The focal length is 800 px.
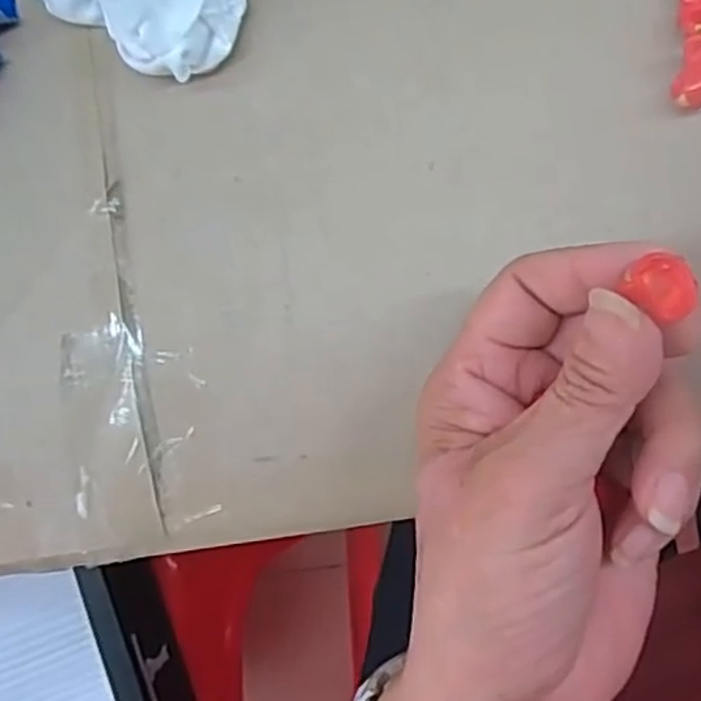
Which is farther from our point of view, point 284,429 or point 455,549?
point 284,429

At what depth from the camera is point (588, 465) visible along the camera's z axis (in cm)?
19.0

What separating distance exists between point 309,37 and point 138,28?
5.6 cm

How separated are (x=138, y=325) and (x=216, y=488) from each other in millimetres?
64

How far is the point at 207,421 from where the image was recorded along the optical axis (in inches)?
11.41

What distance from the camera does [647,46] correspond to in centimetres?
25.0

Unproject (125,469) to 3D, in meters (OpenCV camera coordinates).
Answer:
(-0.079, 0.042, 0.294)

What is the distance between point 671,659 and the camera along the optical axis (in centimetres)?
26.3

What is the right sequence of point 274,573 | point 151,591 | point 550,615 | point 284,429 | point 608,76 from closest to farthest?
point 550,615 < point 608,76 < point 284,429 < point 151,591 < point 274,573

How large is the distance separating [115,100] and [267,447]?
0.452 feet

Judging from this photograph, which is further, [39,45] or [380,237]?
[39,45]

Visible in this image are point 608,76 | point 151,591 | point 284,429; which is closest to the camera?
point 608,76

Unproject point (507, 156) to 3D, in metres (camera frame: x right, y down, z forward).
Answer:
(0.052, -0.064, 0.260)

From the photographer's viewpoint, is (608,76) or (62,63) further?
(62,63)

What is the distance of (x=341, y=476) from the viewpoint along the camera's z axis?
0.28m

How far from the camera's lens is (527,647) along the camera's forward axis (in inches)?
7.53

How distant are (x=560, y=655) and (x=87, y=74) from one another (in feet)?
0.84

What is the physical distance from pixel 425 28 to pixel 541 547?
0.580ft

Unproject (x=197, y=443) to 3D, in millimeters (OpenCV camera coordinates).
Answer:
(-53, 33, 291)

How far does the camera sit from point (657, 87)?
24.7 cm

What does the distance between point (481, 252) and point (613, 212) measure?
45mm

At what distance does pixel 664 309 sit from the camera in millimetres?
184

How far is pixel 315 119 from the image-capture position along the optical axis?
27.8cm
